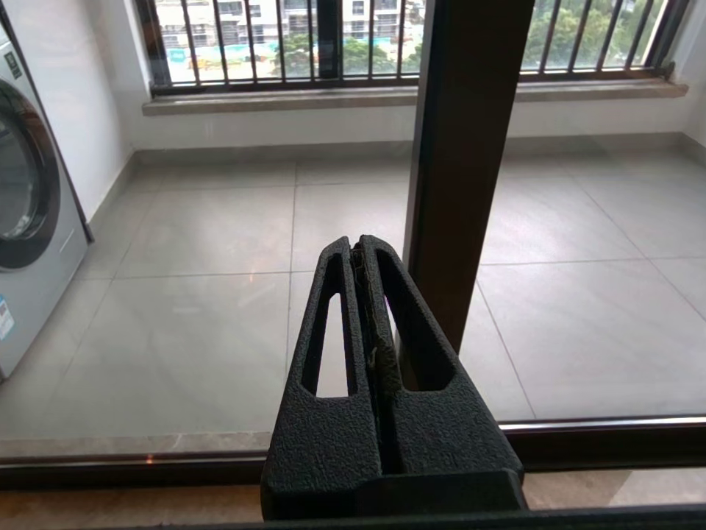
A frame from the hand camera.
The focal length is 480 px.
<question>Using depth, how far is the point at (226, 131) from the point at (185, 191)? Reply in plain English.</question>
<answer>Estimated: 0.44 metres.</answer>
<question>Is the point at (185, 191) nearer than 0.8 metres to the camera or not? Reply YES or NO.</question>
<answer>NO</answer>
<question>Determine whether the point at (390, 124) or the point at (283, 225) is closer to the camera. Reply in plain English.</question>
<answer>It's the point at (283, 225).</answer>
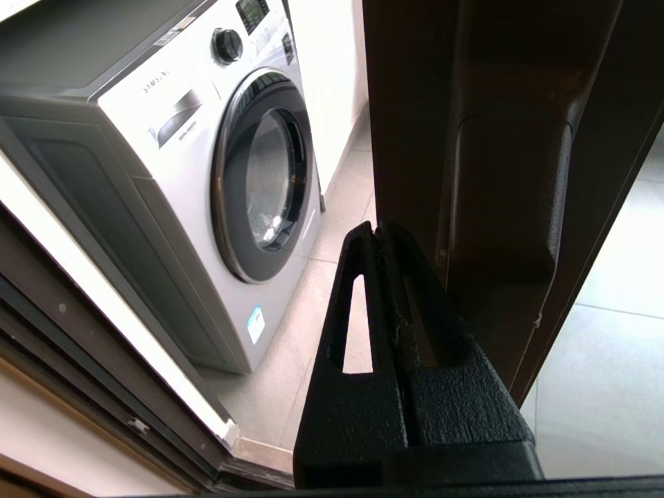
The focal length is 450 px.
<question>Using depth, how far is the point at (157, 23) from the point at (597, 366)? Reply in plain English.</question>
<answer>Estimated: 1.29 metres.</answer>
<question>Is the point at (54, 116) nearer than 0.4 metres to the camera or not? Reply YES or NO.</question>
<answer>NO</answer>
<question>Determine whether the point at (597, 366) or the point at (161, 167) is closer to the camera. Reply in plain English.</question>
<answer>It's the point at (161, 167).</answer>
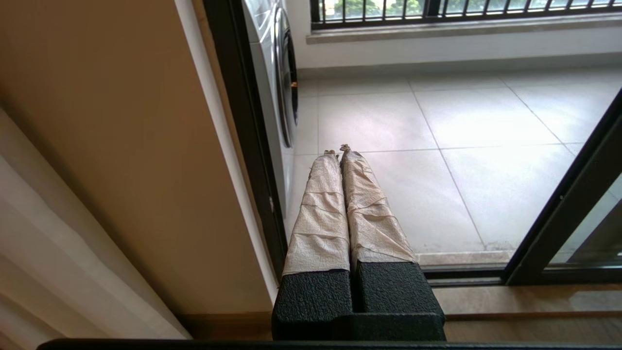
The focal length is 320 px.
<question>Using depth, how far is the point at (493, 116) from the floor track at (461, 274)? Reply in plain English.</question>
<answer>Estimated: 1.12 metres.</answer>
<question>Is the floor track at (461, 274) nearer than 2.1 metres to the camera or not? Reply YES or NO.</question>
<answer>YES</answer>
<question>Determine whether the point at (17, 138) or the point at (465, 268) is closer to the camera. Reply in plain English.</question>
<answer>It's the point at (17, 138).</answer>
